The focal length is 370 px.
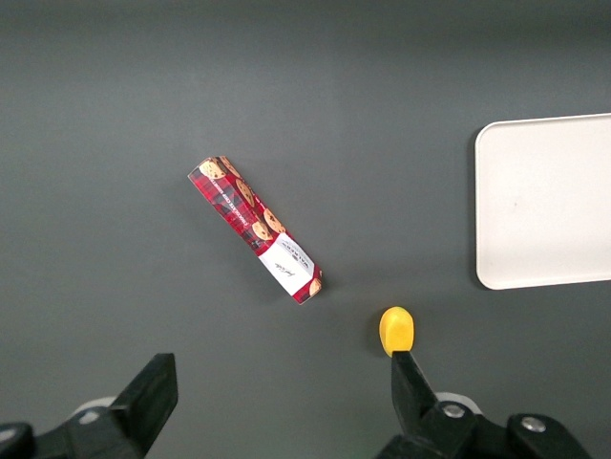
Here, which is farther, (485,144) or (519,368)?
(519,368)

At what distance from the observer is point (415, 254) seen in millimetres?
598

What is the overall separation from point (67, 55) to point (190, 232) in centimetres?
31.1

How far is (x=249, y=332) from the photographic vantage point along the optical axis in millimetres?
611

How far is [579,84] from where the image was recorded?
56.4 cm

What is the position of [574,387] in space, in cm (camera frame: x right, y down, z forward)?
(46.2, 26.6, 63.9)

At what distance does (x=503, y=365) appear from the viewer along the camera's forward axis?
630 millimetres

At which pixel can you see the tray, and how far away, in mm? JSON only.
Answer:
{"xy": [548, 201], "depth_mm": 588}

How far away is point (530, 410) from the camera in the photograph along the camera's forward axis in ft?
2.11

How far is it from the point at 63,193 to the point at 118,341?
0.25m

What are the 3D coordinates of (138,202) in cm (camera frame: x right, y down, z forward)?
(-26.4, -5.0, 57.4)

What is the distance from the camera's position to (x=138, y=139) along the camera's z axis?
56.0cm

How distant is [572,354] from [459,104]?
0.46m

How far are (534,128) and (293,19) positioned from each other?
0.40 m

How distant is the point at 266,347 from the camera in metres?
0.61

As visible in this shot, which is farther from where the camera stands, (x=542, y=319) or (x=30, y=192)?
(x=542, y=319)

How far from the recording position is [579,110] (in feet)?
1.87

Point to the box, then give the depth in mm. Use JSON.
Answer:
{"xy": [257, 229], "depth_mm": 500}
